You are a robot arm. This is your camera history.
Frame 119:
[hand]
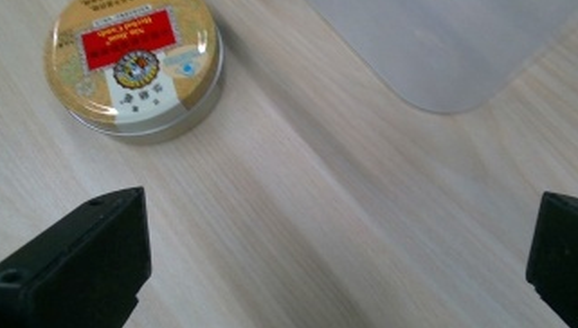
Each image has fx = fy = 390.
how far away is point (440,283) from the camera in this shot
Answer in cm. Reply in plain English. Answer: Point (440,283) sits about 15.1 cm away.
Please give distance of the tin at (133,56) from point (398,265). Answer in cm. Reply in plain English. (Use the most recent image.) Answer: They're about 13.4 cm apart.
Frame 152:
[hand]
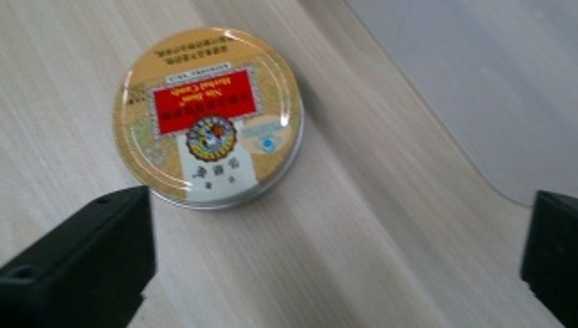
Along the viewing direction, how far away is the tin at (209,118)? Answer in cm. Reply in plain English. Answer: 14.4 cm, roughly.
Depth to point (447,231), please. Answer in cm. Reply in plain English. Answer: Its depth is about 15.3 cm.
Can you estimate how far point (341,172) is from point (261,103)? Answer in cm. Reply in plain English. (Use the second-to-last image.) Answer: Roughly 4.7 cm.
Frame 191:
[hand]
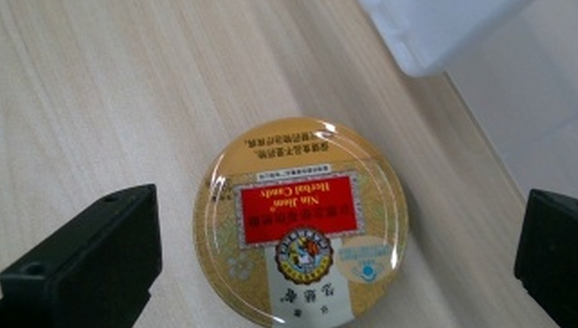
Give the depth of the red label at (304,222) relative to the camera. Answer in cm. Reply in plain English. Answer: I'd say 12.6 cm.
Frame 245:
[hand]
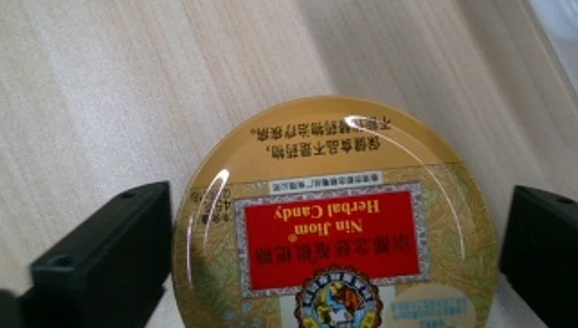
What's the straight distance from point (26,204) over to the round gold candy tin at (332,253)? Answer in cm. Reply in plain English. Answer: I get 8.7 cm.
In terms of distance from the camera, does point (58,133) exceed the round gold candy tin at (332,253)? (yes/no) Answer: Yes.
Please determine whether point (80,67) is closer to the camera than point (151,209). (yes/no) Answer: No.
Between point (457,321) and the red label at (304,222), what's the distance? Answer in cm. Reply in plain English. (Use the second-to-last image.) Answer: It comes to 7.0 cm.
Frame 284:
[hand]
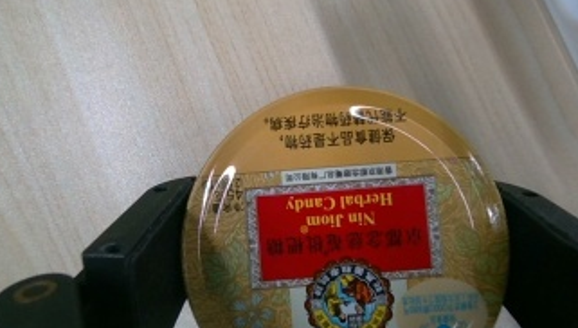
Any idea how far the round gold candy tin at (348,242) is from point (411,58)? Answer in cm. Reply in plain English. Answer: roughly 6.3 cm
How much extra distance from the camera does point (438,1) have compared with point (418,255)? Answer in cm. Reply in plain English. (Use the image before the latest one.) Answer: 2.9 cm behind.
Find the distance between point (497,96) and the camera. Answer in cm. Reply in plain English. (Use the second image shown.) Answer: About 16.7 cm.
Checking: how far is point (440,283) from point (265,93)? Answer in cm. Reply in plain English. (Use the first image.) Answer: About 10.9 cm apart.
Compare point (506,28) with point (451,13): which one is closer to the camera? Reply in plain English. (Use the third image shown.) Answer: Pretty sure it's point (451,13).
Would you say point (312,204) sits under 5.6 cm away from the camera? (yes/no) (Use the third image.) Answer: No.
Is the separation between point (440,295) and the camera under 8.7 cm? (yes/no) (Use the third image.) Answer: No.
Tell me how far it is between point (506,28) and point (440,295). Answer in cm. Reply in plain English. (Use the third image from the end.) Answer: My estimate is 11.4 cm.
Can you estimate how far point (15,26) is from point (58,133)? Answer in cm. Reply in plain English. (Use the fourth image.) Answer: I'd say 3.4 cm.
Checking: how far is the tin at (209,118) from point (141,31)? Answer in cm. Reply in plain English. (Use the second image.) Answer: Around 6.9 cm, point to point.
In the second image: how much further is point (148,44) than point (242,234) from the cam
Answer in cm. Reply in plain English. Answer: Around 2.4 cm, I think.
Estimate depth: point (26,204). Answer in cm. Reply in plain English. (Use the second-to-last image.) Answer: About 10.9 cm from the camera.
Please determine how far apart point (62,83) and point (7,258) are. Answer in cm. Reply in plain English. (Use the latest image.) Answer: Approximately 5.0 cm.
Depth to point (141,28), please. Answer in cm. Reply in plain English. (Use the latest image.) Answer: Its depth is about 11.2 cm.
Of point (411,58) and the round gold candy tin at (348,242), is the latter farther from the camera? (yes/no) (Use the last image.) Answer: No.
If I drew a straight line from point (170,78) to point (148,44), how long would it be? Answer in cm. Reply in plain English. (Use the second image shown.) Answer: approx 4.2 cm
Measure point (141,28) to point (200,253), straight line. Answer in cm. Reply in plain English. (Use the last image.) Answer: 7.2 cm
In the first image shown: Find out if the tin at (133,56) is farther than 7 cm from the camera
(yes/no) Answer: Yes.
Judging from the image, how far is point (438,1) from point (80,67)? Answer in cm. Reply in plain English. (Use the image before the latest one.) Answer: About 10.4 cm, straight-line.
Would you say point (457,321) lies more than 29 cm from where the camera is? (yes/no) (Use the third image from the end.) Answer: No.
